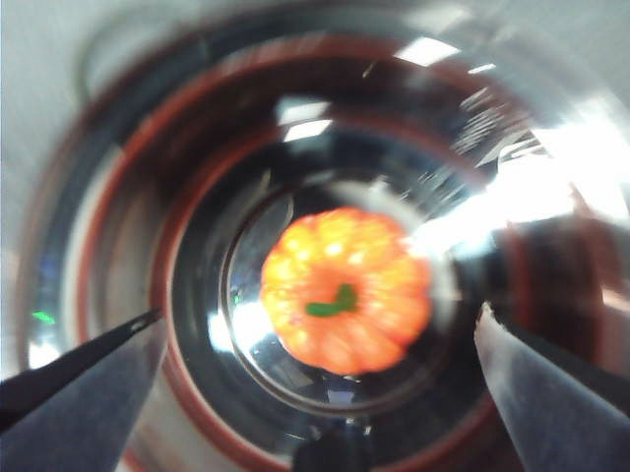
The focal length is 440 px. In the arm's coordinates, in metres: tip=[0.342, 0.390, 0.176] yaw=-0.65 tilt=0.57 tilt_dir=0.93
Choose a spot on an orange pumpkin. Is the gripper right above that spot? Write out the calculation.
Orange pumpkin: pixel (345, 291)
Going straight down, the gripper lands at: (322, 321)
Offset right in the image ≈ 0.010 m
Offset up in the image ≈ 0.012 m
Image right, in the arm's axes = (cos(yaw), sin(yaw)) = (cos(-0.65), sin(-0.65)) = (0.796, -0.605)
Image up, in the arm's axes = (-sin(yaw), cos(yaw)) = (0.605, 0.796)
Move = offset right × image right + offset up × image up = 0.010 × (0.796, -0.605) + 0.012 × (0.605, 0.796) = (0.015, 0.004) m
Target = tip + move = (0.342, 0.390) + (0.015, 0.004) = (0.357, 0.394) m
Distance to move = √(0.015² + 0.004²) = 0.016 m
Lined up (within 0.02 m)? 0.016 < 0.02, so yes
